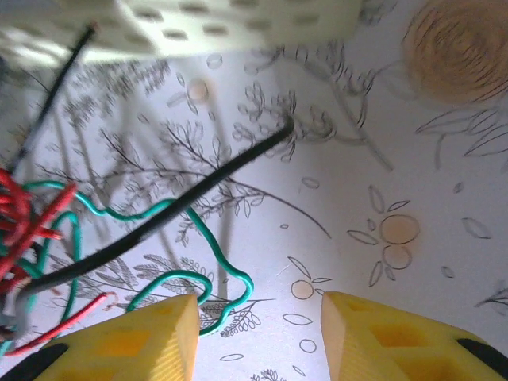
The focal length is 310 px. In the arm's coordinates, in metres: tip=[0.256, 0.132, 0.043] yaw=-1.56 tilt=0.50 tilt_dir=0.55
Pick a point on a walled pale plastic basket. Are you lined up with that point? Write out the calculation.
Walled pale plastic basket: pixel (40, 29)
Going straight down, the gripper lands at: (279, 279)
Gap right in the image ≈ -0.074 m
Gap up in the image ≈ 0.092 m
Image right, in the arm's axes = (cos(yaw), sin(yaw)) = (cos(-1.56), sin(-1.56)) = (0.011, -1.000)
Image up, in the arm's axes = (-sin(yaw), cos(yaw)) = (1.000, 0.011)
Move = gap right · image right + gap up · image up = -0.074 · (0.011, -1.000) + 0.092 · (1.000, 0.011) = (0.091, 0.075) m
New position = tip + move = (0.256, 0.132) + (0.091, 0.075) = (0.347, 0.207) m
Distance to move = √(0.091² + 0.075²) = 0.118 m
Lined up (within 0.02 m)? 0.118 ≥ 0.02, so no
